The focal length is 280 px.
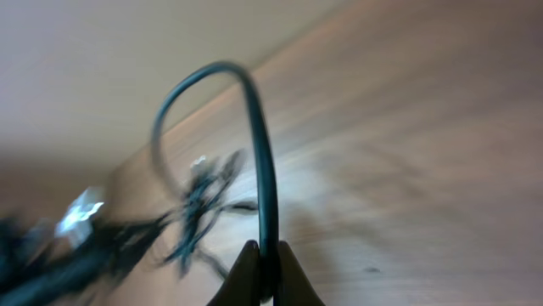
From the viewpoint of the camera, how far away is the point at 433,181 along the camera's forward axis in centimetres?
36.4

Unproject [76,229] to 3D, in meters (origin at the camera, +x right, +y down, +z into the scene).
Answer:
(-0.265, 0.106, 0.376)

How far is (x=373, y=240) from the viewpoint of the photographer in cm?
39.6

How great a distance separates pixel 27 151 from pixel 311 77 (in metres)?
0.809

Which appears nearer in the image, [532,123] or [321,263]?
[532,123]

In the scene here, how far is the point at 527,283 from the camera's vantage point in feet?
0.959

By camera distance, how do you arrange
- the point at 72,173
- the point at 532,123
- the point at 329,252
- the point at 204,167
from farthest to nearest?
the point at 72,173, the point at 204,167, the point at 329,252, the point at 532,123

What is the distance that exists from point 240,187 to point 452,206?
376 millimetres

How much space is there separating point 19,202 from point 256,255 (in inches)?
42.11

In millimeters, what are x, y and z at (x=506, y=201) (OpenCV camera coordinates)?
(275, 57, 315)

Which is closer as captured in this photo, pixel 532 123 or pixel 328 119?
pixel 532 123

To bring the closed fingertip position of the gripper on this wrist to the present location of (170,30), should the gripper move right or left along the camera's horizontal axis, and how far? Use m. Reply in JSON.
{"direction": "left", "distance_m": 0.181}

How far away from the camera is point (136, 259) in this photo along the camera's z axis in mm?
394

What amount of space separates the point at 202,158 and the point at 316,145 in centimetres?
31.9

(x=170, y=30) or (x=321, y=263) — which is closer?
(x=321, y=263)

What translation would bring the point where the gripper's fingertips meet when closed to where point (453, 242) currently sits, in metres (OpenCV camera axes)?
(0.229, 0.077, 0.243)

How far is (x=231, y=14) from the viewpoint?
0.499m

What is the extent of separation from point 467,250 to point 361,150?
186mm

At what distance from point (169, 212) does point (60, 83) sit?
0.382 m

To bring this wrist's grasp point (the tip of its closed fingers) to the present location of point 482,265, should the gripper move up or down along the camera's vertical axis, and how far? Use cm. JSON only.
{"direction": "down", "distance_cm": 9.7}

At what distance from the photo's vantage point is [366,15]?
0.474m

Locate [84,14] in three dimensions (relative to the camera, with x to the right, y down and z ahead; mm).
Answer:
(-300, -223, 443)

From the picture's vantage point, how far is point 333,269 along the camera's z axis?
425 millimetres

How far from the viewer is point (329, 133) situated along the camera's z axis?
47.6cm

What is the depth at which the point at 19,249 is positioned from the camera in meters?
0.328

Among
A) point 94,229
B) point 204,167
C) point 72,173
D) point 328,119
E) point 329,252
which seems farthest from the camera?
point 72,173

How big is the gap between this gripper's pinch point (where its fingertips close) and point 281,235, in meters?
0.419
